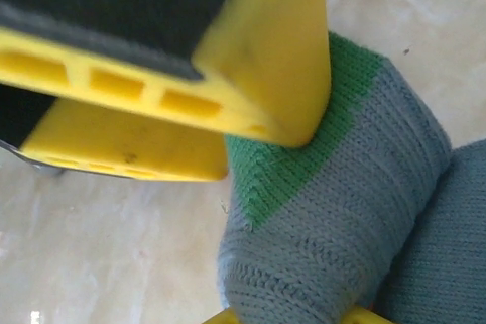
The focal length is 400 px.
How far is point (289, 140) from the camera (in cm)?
7.5
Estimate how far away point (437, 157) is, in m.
0.10
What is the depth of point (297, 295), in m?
0.07
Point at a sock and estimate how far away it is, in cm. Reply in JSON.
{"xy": [324, 212], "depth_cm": 7.9}
